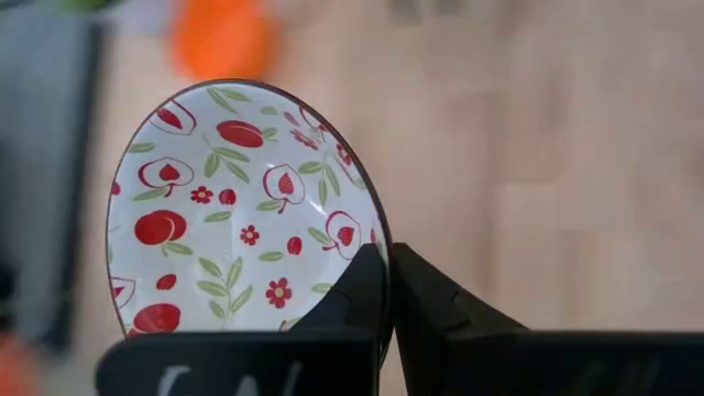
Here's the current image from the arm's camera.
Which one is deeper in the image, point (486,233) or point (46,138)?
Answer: point (46,138)
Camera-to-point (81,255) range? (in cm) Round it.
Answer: 48 cm
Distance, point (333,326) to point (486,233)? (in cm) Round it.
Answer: 26 cm
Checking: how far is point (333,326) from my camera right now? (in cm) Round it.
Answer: 6 cm
